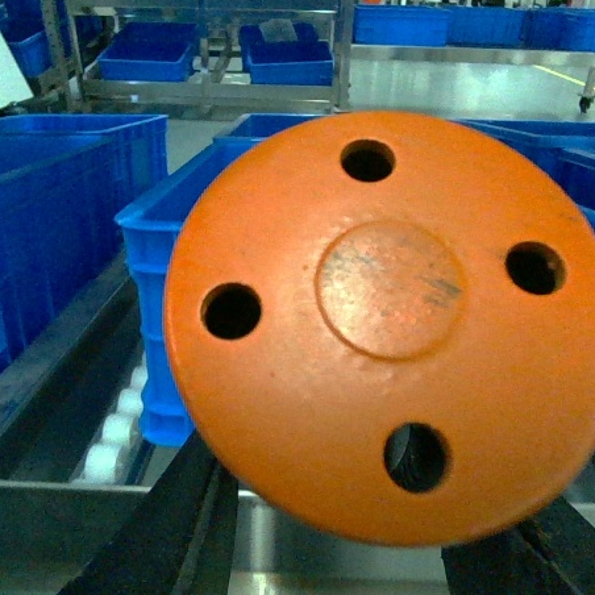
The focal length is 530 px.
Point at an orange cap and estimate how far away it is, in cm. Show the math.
Location: (392, 325)
Endpoints: (394, 113), (394, 544)
Apparent size = 544 − 113 = 431 px
True size ≈ 6.2 cm
Distance = focal length × true size ÷ apparent size = 530 × 6.2 ÷ 431 = 7.6 cm
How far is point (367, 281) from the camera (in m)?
0.077
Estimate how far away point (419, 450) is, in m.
0.076
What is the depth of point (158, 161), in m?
1.066
